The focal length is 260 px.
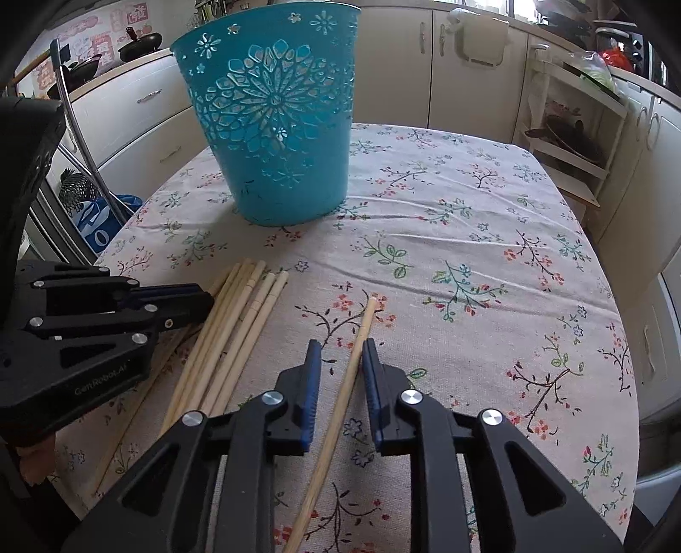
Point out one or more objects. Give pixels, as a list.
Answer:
- lone chopstick (362,336)

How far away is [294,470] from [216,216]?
213mm

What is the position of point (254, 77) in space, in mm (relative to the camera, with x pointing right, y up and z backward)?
(-47, 112, -102)

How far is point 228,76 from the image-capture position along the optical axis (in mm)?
99

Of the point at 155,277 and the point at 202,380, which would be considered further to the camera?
the point at 155,277

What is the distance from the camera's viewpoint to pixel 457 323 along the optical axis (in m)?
0.14

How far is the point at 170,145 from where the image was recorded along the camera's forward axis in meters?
0.94

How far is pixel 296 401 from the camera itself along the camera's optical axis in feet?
0.26

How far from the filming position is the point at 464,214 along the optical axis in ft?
0.64

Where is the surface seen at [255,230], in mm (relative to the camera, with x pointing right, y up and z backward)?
(-70, 44, -199)

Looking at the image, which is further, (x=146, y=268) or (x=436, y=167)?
(x=436, y=167)

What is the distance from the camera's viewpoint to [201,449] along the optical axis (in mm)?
55

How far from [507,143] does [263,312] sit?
1.18 metres

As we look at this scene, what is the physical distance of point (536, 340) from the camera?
122 millimetres

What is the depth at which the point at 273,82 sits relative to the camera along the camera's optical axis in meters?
0.11

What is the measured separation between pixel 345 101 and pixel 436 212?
112 millimetres

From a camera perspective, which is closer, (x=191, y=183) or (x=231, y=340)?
(x=231, y=340)

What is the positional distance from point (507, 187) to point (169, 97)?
1409mm
